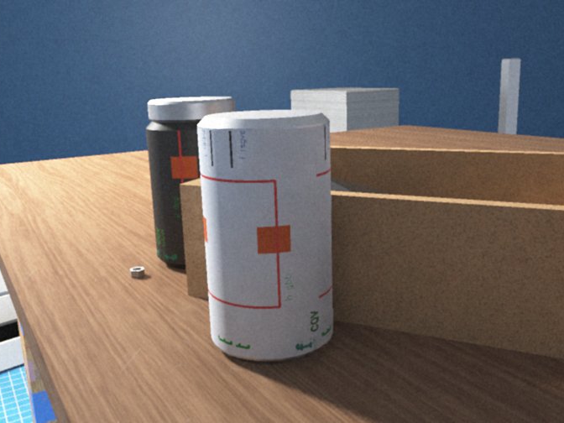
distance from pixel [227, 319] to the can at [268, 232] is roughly 2.0 in
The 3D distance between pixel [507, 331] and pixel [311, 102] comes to 71.7 in.
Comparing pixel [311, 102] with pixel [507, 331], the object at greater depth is pixel [311, 102].
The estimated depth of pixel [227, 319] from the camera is 11.4 in.
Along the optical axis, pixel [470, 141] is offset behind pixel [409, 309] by 31.9 in.
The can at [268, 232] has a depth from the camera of 10.7 in.
